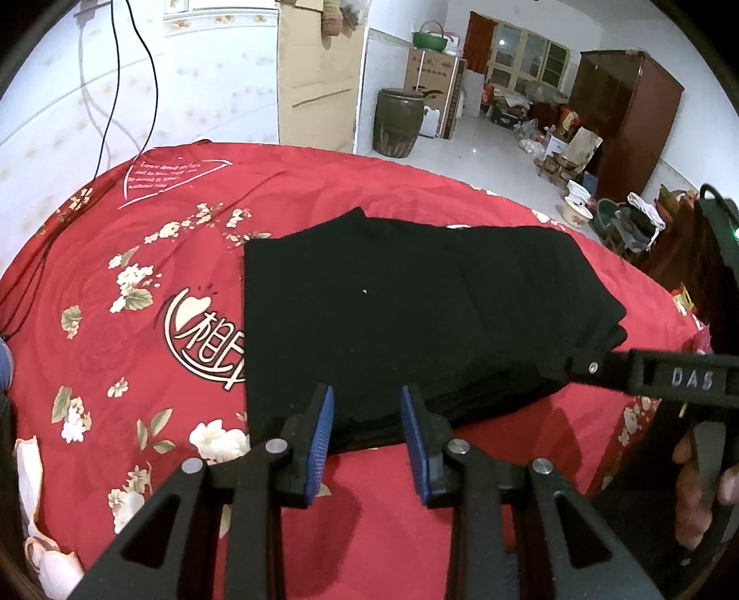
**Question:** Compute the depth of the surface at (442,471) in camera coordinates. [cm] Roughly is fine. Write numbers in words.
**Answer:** seven centimetres

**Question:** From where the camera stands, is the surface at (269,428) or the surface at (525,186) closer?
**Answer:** the surface at (269,428)

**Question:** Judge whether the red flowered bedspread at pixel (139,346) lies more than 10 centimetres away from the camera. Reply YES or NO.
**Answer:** YES

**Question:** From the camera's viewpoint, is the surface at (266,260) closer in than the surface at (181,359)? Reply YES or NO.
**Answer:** NO

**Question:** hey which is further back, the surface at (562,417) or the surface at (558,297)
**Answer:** the surface at (558,297)

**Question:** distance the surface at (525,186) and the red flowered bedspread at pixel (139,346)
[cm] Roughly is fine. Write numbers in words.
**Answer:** two hundred fifty-three centimetres

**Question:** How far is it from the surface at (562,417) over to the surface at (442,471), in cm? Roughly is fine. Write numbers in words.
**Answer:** twenty centimetres

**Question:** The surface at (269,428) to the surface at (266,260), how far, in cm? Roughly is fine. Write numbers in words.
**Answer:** fifteen centimetres

